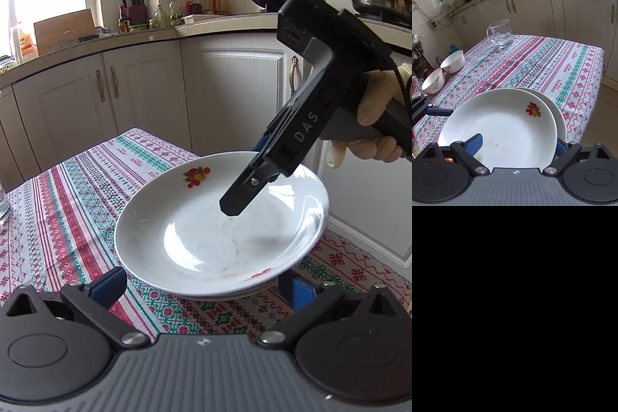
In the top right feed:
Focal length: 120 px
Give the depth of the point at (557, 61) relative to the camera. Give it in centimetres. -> Approx. 29.5 centimetres
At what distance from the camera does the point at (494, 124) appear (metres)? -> Approx. 0.180 metres
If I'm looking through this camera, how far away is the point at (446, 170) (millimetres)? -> Approx. 49 millimetres
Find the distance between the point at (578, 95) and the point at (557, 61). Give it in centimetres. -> Approx. 12.8 centimetres
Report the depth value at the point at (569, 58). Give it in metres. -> Approx. 0.293 metres
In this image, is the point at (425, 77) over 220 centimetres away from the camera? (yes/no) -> No
